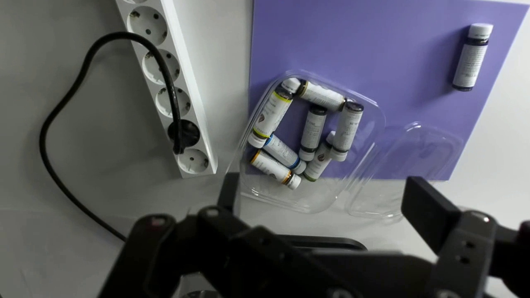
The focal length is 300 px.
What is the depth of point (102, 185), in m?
0.46
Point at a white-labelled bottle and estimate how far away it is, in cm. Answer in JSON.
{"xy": [354, 109], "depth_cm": 36.9}
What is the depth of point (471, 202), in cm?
52.2
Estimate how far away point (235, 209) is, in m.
0.13
